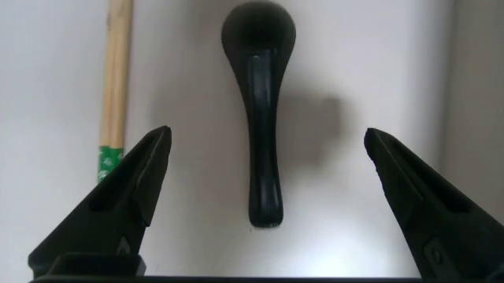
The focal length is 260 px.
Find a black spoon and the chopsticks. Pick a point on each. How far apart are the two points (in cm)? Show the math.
Black spoon: at (261, 118), depth ≈ 15.5 cm
Chopsticks: at (116, 86), depth ≈ 16.2 cm
Gap in the image plane ≈ 9.4 cm
Depth gap = 16.2 − 15.5 = 0.7 cm
Straight-line distance = √(gap in the image plane² + depth gap²) = √(9.4² + 0.7²) = 9.4 cm
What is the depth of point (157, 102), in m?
0.169
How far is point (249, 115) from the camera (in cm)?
15.6
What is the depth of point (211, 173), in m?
0.174
